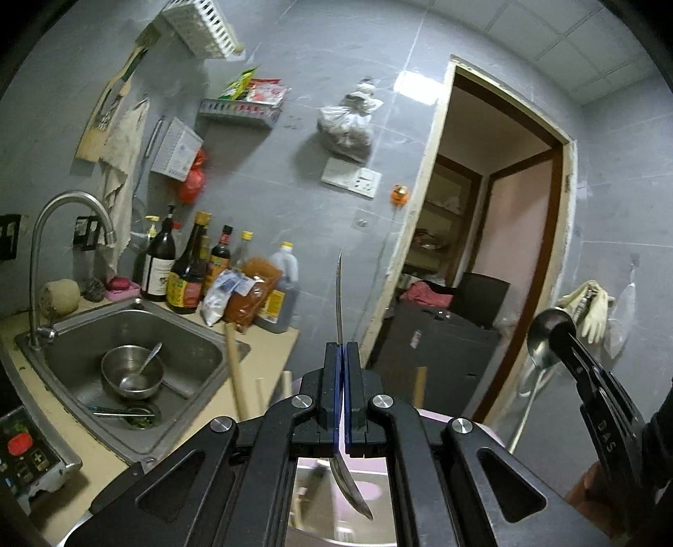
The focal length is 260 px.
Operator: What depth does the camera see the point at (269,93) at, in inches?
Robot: approx. 25.2 in
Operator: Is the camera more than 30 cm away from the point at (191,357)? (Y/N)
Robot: Y
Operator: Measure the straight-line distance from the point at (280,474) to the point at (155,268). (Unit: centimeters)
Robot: approx. 69.8 cm
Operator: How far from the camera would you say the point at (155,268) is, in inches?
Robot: approx. 22.0 in
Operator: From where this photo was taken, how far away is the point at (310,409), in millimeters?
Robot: approx. 76 mm
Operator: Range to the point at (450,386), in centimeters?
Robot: approx. 126.8 cm
